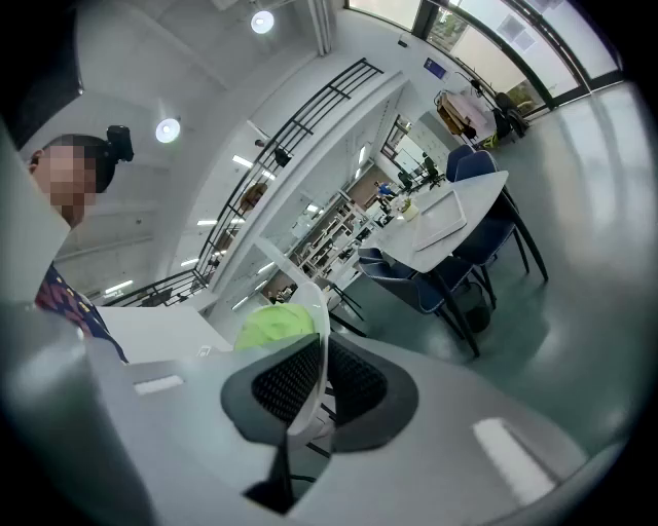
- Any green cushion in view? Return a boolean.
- True
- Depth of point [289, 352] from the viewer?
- 0.08 m.
